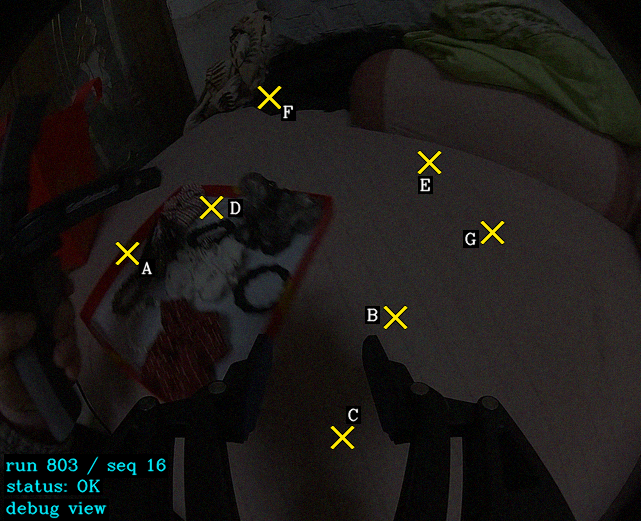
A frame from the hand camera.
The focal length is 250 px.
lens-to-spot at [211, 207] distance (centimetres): 32.7
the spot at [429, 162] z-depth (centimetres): 36.1
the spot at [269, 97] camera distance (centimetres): 57.8
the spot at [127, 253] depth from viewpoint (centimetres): 27.7
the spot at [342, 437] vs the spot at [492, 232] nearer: spot at [342, 437]
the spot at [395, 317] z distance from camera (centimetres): 21.0
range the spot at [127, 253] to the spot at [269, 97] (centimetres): 59.3
